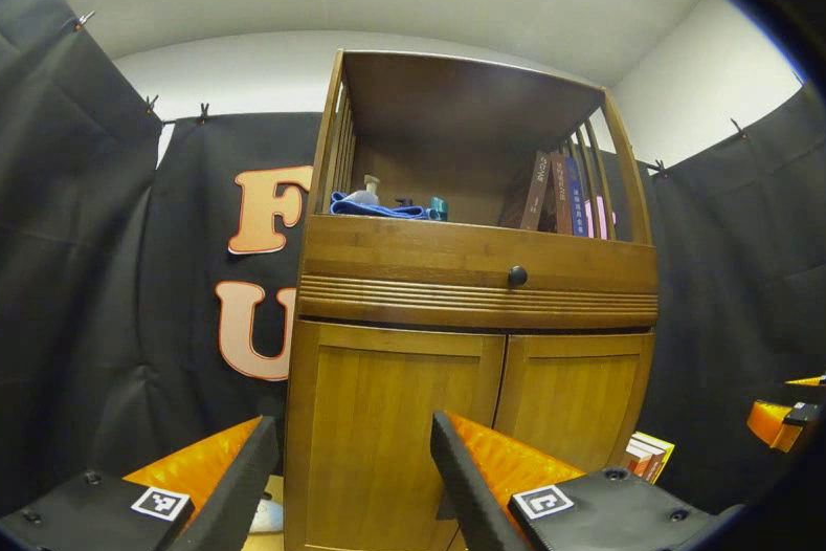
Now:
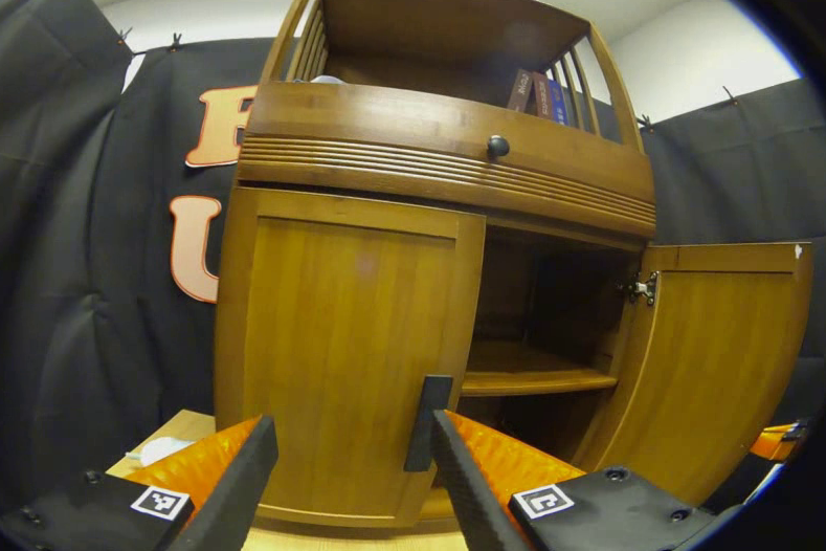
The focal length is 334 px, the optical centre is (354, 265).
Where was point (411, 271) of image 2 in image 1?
[444, 384]
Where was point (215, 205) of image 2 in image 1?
[259, 293]
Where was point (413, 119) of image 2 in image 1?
[443, 254]
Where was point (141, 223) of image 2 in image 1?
[187, 303]
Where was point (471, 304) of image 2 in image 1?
[491, 404]
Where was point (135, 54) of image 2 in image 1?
[164, 124]
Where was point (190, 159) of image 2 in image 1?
[232, 246]
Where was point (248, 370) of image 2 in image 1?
[314, 457]
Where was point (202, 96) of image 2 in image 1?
[237, 178]
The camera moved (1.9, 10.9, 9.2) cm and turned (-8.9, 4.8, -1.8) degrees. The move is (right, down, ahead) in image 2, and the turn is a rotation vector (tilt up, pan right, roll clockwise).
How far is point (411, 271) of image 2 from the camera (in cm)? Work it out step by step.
Same point in image 1: (444, 384)
Lens distortion: too large to triangulate
Depth ≈ 35.2 cm
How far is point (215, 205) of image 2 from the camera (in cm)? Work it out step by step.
Same point in image 1: (259, 293)
Lens distortion: too large to triangulate
Depth ≈ 80.9 cm
